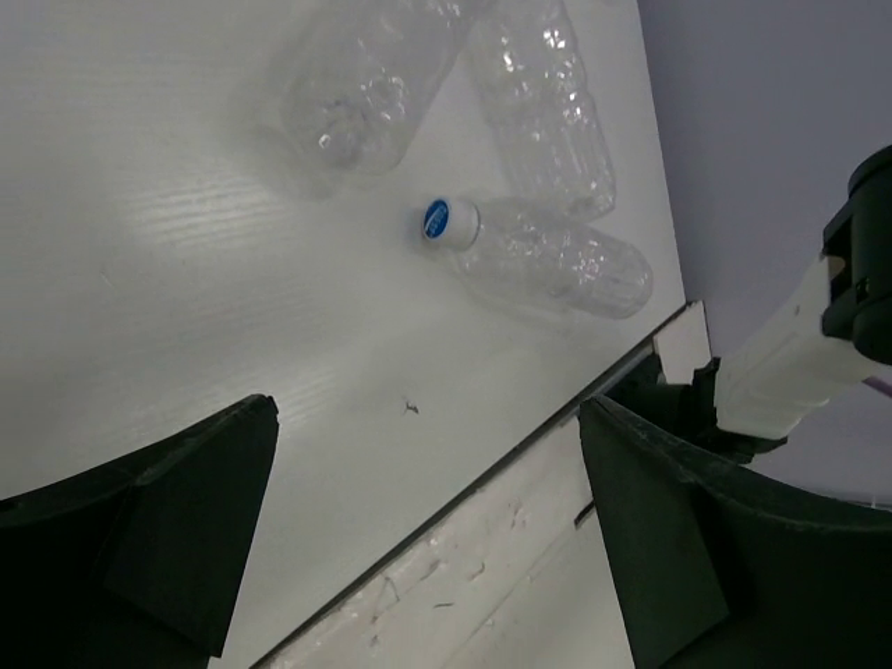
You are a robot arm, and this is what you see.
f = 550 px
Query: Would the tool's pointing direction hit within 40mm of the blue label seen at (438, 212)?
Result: no
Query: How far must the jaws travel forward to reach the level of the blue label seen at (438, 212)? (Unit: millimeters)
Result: Looking down the gripper's axis, the fingertips are behind the blue label seen at (438, 212) by 200mm.
